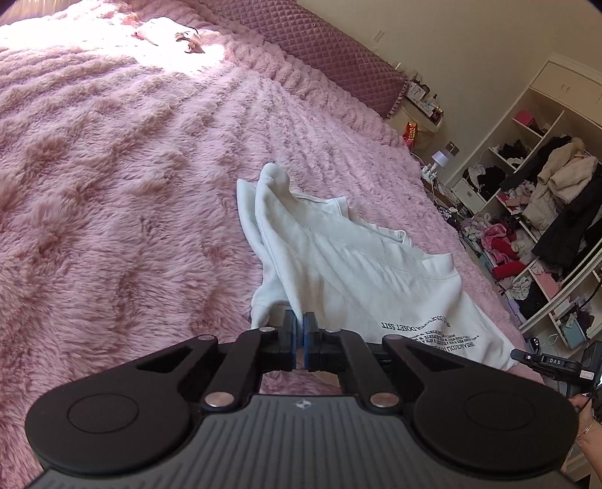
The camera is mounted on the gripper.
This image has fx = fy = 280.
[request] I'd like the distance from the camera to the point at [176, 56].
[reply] Estimated at 67.8 cm.
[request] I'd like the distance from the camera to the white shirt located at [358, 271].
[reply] Estimated at 33.2 cm.
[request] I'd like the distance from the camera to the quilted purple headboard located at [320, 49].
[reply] Estimated at 142.8 cm.
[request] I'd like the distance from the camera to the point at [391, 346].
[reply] Estimated at 8.8 cm.
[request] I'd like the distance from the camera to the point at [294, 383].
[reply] Estimated at 19.4 cm.
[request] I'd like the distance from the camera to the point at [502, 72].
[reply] Estimated at 165.9 cm.
